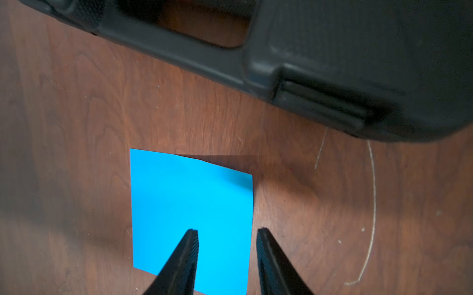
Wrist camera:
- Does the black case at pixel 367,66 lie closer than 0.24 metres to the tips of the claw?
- Yes.
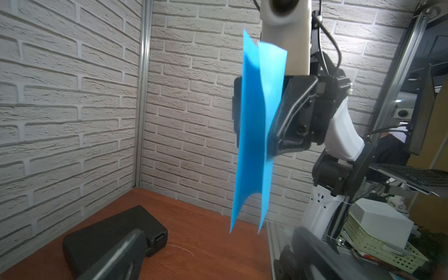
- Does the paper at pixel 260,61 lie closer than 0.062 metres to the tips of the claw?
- No.
